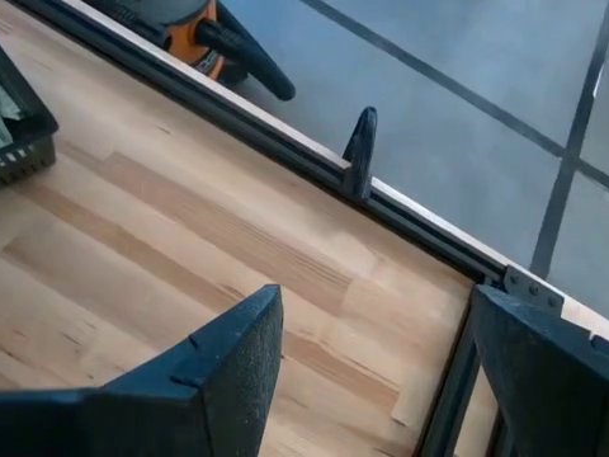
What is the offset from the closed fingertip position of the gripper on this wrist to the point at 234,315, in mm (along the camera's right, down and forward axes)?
(-36, 0, -18)

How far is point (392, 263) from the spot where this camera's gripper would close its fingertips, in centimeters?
26.1

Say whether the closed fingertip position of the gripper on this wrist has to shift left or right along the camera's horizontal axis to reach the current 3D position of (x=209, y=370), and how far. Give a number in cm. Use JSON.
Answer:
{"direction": "left", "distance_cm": 3.6}

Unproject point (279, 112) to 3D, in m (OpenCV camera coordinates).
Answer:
(-0.087, -0.427, 1.534)

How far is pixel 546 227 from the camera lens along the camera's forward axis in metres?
1.549

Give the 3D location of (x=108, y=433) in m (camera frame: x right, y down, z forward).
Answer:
(-0.019, 0.020, 0.042)

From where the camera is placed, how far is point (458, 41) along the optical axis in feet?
6.363

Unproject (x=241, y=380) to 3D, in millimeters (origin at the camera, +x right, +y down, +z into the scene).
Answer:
(-11, 27, 76)

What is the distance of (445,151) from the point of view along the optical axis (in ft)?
5.294

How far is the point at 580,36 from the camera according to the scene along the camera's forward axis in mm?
2183

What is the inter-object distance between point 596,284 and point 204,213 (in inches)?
65.82

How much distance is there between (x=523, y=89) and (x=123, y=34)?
6.520 ft

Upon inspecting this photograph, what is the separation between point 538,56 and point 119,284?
2.370 m

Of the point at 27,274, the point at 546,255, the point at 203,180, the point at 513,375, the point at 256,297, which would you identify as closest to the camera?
the point at 513,375

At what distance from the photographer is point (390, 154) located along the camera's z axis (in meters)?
1.550

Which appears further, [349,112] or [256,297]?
[349,112]

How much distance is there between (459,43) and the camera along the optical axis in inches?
76.07

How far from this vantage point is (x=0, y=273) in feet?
0.999

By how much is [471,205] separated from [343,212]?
1.304 m

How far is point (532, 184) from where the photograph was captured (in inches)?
64.27

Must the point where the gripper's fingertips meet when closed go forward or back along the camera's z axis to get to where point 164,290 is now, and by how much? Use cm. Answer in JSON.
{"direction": "forward", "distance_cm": 21.1}

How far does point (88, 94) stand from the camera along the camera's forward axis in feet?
1.239

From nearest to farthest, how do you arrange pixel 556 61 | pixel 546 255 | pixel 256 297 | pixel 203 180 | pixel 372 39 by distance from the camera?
pixel 256 297
pixel 203 180
pixel 546 255
pixel 372 39
pixel 556 61

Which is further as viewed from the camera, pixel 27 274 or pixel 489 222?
pixel 489 222

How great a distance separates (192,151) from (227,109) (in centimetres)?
5.0

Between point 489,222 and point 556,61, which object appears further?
point 556,61

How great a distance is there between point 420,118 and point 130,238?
1.541 metres
